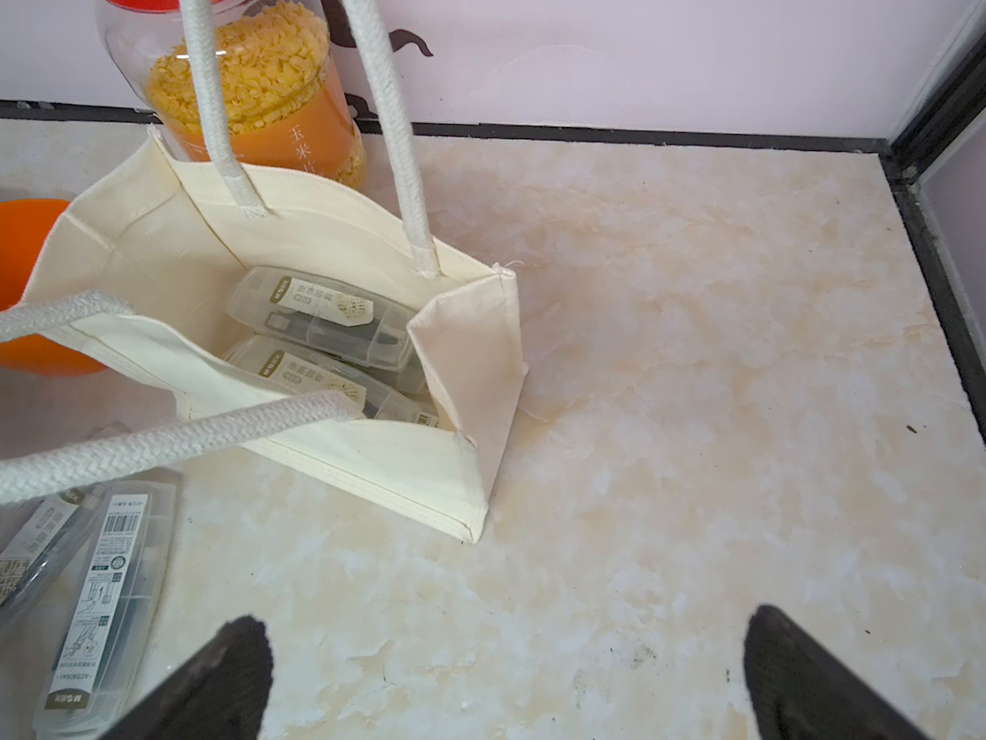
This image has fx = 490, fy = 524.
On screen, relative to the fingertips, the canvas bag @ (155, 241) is higher.
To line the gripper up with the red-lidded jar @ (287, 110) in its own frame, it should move 15.5 centimeters left and 8.1 centimeters up.
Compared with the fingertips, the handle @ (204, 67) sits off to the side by 13.8 centimeters left.
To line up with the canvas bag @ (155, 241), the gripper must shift left.
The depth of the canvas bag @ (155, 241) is 29.5 centimeters.
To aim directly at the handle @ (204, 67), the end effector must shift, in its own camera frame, up.
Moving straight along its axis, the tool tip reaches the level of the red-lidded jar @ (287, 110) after 31.3 centimeters.
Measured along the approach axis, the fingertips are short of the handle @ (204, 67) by 18.9 centimeters.
